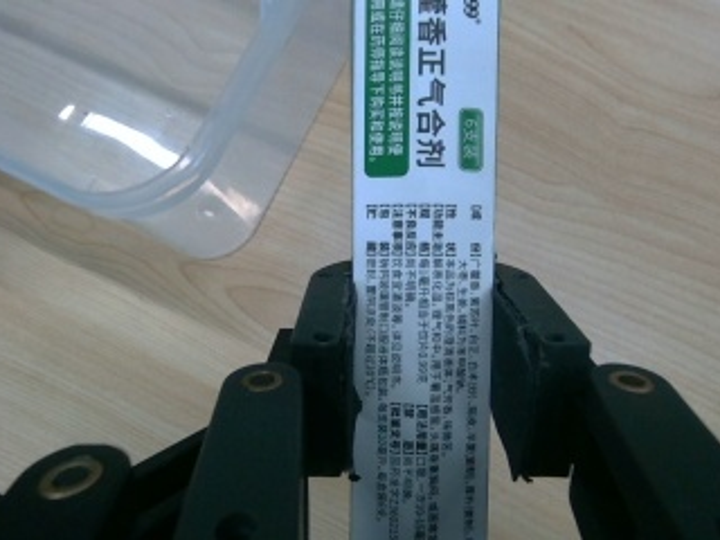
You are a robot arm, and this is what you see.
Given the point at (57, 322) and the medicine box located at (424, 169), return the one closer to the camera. The medicine box located at (424, 169) is in front.
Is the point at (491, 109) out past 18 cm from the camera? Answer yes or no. no
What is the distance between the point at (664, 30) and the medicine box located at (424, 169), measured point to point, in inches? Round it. That's roughly 11 in.
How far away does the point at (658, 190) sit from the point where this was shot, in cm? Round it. Close to 26 cm.
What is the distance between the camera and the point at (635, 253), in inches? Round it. It's 10 in away.
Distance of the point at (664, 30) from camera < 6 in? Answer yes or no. no
